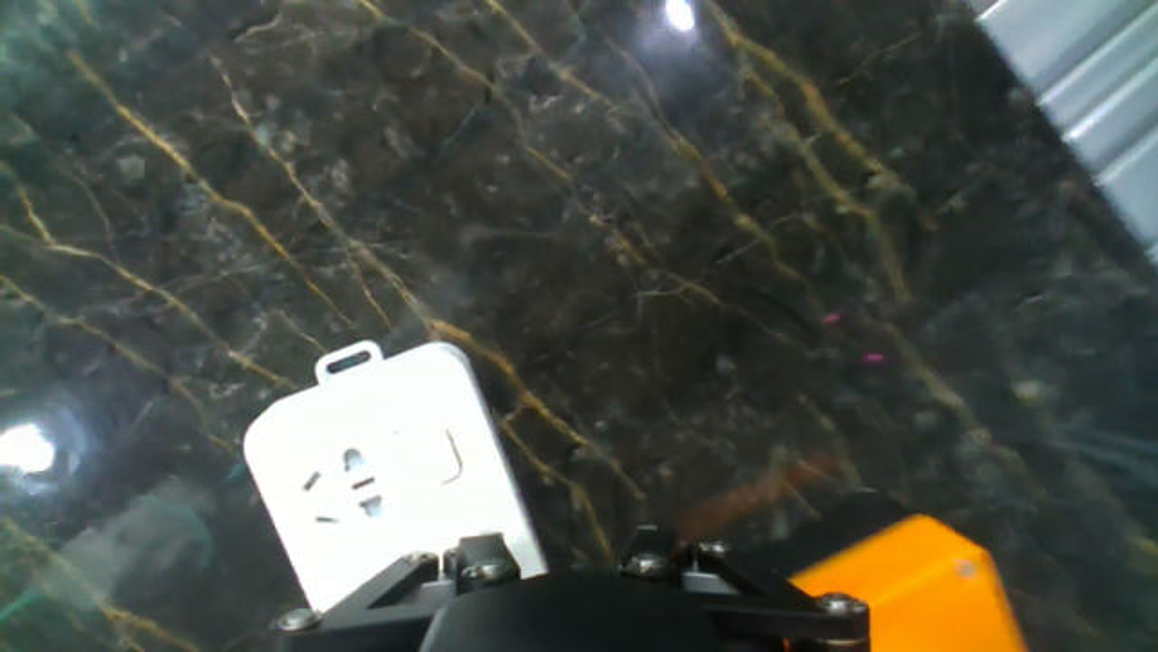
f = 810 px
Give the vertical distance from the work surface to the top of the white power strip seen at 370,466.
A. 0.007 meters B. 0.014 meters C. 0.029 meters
C. 0.029 meters

